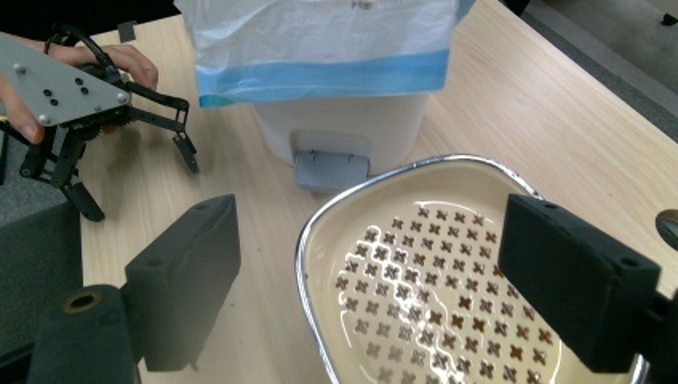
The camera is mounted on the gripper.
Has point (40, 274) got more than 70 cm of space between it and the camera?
no

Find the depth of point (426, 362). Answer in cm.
17.3 cm

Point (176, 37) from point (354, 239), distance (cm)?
44.1 cm

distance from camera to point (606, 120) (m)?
0.395 m

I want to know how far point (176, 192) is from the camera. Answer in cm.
34.8 cm

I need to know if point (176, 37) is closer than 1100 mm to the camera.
yes

